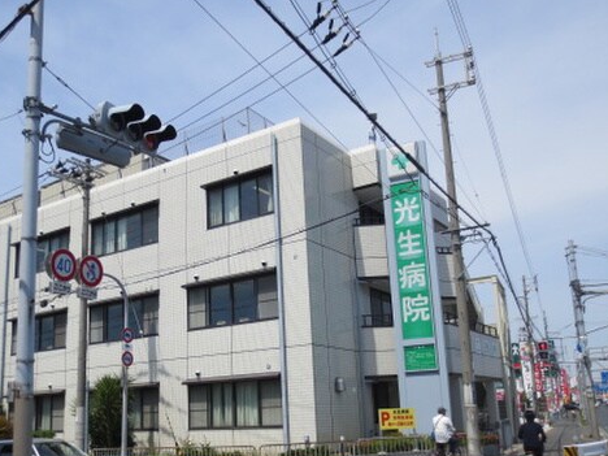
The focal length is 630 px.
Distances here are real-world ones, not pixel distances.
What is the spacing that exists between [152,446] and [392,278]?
37.0 ft

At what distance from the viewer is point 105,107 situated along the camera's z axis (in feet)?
28.9

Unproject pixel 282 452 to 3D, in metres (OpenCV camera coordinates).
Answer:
(-0.70, 7.39, 20.45)

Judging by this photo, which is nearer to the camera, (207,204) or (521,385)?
(207,204)

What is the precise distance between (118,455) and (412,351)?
11737mm

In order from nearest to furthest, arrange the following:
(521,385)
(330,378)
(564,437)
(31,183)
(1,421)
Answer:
(31,183) → (330,378) → (1,421) → (564,437) → (521,385)

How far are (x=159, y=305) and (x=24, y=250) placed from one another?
18139mm

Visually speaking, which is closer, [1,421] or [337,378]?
[337,378]

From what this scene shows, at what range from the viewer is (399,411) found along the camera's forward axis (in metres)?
21.8

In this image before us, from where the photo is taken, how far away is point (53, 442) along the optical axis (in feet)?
51.4

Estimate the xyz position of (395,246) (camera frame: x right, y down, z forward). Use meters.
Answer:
(3.46, 0.72, 24.59)

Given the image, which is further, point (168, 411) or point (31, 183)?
point (168, 411)

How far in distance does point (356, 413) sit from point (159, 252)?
1030 cm

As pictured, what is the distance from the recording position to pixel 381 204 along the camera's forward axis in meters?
27.2

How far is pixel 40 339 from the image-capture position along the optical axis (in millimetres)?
29827

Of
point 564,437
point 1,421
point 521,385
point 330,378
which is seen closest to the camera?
point 330,378

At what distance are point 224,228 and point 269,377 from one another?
20.0 ft

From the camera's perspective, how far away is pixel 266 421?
72.7 ft

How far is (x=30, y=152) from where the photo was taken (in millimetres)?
8341

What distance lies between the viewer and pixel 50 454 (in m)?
15.1

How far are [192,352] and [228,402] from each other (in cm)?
237

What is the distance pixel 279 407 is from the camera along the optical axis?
867 inches

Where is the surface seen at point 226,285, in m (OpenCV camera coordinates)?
(-3.01, 2.23, 24.46)
